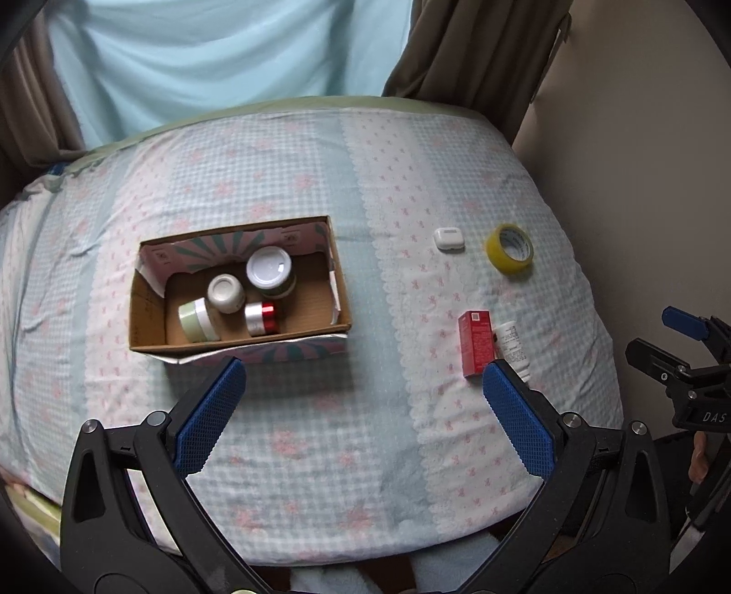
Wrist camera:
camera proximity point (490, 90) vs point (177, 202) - point (177, 202)
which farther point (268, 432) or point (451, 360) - point (451, 360)
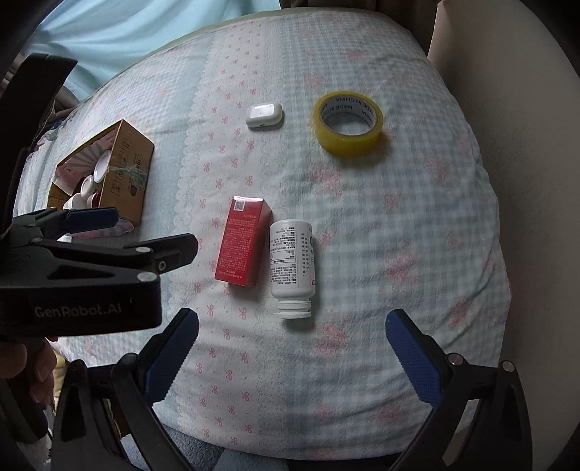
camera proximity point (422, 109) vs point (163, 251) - point (163, 251)
